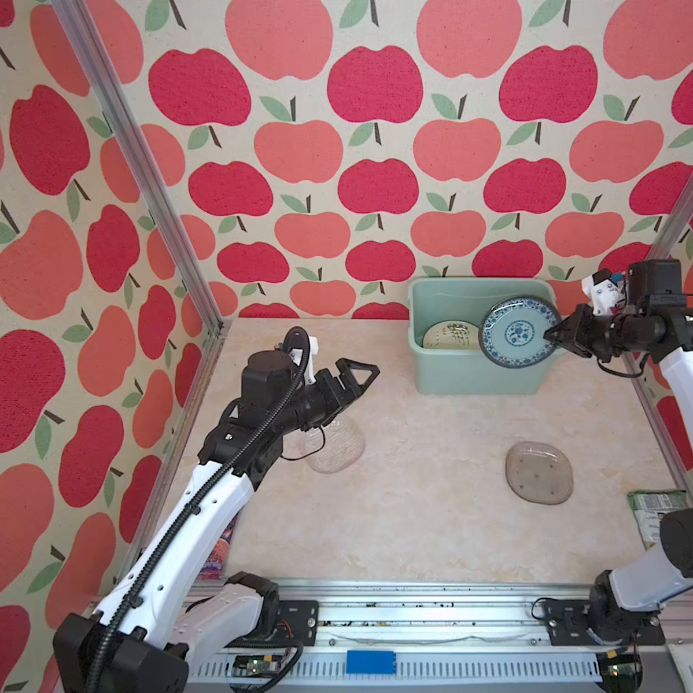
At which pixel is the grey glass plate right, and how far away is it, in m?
(537, 471), 0.941 m
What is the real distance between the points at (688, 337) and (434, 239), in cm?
68.9
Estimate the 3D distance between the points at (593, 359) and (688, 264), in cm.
53.1
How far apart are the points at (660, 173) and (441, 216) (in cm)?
48.9
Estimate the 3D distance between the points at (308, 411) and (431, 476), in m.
0.423
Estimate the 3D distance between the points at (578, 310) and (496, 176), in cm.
45.1
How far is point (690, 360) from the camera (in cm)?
49.0
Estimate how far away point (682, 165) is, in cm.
91.7
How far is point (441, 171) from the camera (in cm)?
94.9
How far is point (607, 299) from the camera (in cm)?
69.5
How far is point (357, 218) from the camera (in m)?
1.034
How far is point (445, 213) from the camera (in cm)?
102.5
